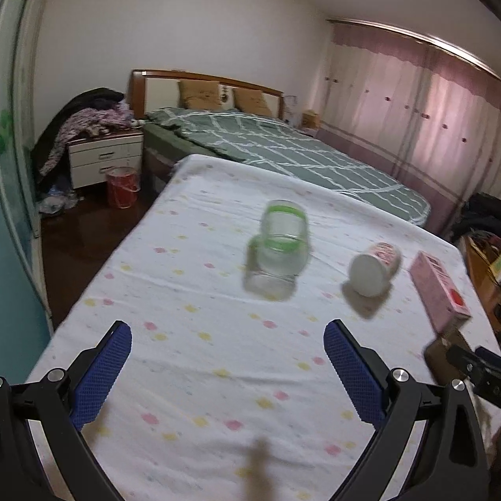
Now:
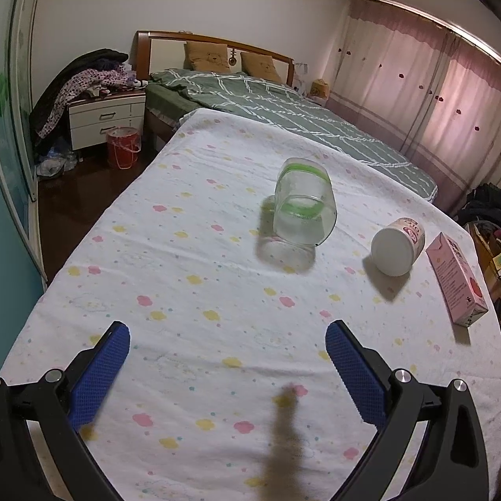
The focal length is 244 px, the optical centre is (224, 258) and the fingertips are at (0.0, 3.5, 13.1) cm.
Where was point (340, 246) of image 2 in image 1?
[319, 274]
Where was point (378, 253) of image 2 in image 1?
[354, 278]
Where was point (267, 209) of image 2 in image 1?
[253, 247]
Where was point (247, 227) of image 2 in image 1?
[235, 263]
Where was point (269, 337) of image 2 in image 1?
[253, 352]
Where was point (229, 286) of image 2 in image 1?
[219, 313]
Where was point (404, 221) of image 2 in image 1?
[378, 246]
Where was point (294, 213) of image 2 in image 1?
[276, 248]
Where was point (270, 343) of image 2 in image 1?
[254, 357]
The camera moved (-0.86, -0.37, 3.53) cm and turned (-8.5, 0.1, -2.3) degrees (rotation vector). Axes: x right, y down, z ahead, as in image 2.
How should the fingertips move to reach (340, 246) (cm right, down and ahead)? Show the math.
Match in image 1: (319, 274)
Lens distortion: too large to triangulate
Estimated depth: about 21.6 cm
Right of the camera: about 11.2 cm
Down from the camera: about -1.1 cm
From the fingertips = (right, down, depth) - fingertips = (11.2, -1.1, 21.6) - (0.0, 3.5, 13.1) = (11.2, -4.6, 8.5) cm
Would closing now pinch that exact spot? no
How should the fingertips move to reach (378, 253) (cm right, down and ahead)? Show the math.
Match in image 1: (354, 278)
Lens distortion: too large to triangulate
Estimated depth: about 20.2 cm
Right of the camera: about 14.9 cm
Down from the camera: about -0.4 cm
From the fingertips = (right, down, depth) - fingertips = (14.9, -0.4, 20.2) - (0.0, 3.5, 13.1) = (14.9, -3.9, 7.1) cm
Would closing now pinch that exact spot? no
